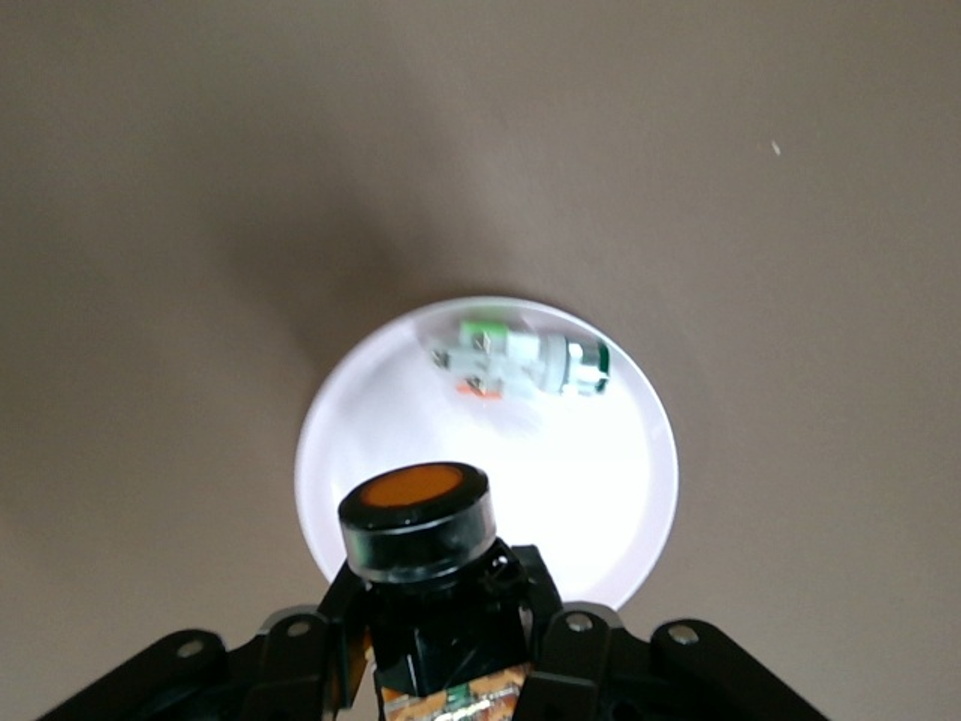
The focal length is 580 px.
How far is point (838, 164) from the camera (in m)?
0.28
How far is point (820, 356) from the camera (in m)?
0.29
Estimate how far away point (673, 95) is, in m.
0.27
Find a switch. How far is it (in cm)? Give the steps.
Position in the image: (416, 518)
Edges: (342, 539), (491, 509)
Size in pixels = sqrt((491 - 342)^2 + (539 - 509)^2) = 152 px
True size ≈ 3.3 cm
Depth = focal length * true size / size in pixels = 580 * 3.3 / 152 = 12.6 cm
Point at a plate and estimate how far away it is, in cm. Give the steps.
Position in the image: (617, 487)
Edges: (303, 427), (678, 465)
Size in pixels = sqrt((678 - 303)^2 + (465 - 427)^2) = 377 px
True size ≈ 18.0 cm
Depth = focal length * true size / size in pixels = 580 * 18.0 / 377 = 27.7 cm
